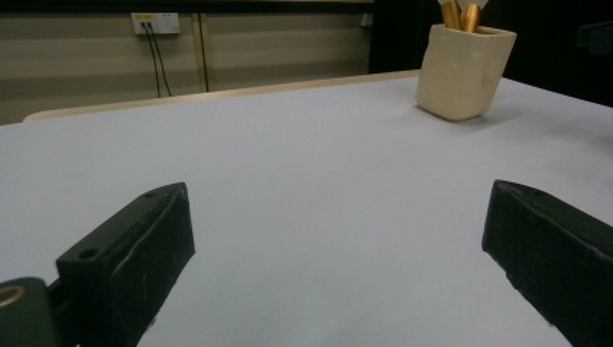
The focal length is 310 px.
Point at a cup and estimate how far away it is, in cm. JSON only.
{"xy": [467, 57], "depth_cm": 36.4}
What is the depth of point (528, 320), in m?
0.173
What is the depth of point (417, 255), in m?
0.210
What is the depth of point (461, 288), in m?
0.188
